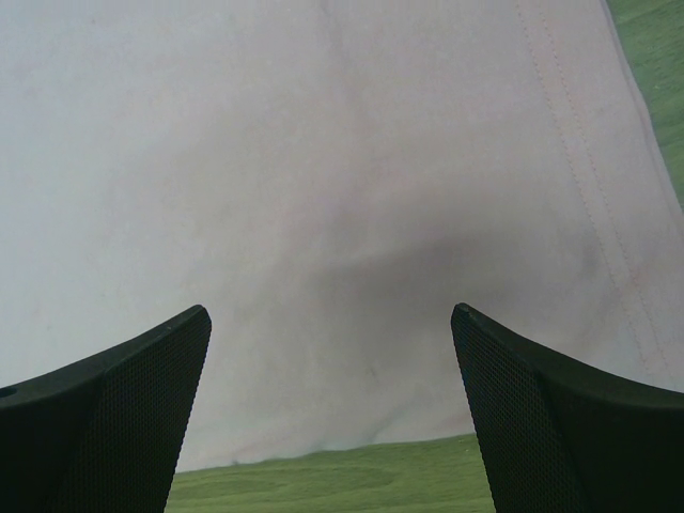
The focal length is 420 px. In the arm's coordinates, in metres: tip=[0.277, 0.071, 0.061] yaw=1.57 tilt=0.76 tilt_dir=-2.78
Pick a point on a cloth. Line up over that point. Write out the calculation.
Cloth: at (324, 171)
Spot straight below the gripper: (364, 284)
Offset right in the image ≈ -0.018 m
Offset up in the image ≈ 0.051 m
Image right, in the arm's axes = (cos(yaw), sin(yaw)) = (cos(1.57), sin(1.57)) = (0.001, 1.000)
Image up, in the arm's axes = (-sin(yaw), cos(yaw)) = (-1.000, 0.001)
Move = offset right × image right + offset up × image up = -0.018 × (0.001, 1.000) + 0.051 × (-1.000, 0.001) = (-0.051, -0.018) m
Goal = tip + move = (0.277, 0.071) + (-0.051, -0.018) = (0.226, 0.053) m
Length of the move = √((-0.051)² + (-0.018)²) = 0.054 m
Lined up before moving (within 0.02 m)? 0.054 ≥ 0.02, so no
